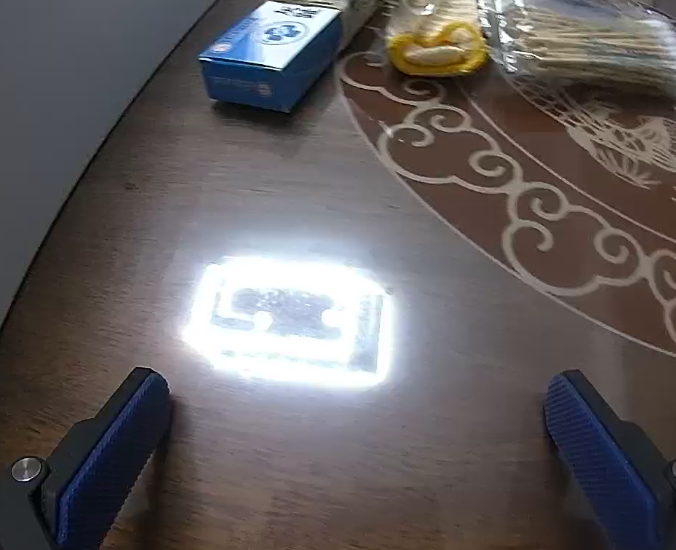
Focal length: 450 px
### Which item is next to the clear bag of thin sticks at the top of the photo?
A clear packet with a bright yellow loop is next to the bag of sticks.

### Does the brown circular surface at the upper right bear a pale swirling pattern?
Yes, it bears a pale swirling pattern.

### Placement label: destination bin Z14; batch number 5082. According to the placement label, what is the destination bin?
Bin Z14

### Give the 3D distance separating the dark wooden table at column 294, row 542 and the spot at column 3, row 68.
0.159 m

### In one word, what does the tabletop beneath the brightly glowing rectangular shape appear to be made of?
Wood

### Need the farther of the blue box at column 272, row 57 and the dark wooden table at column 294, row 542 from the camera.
the blue box

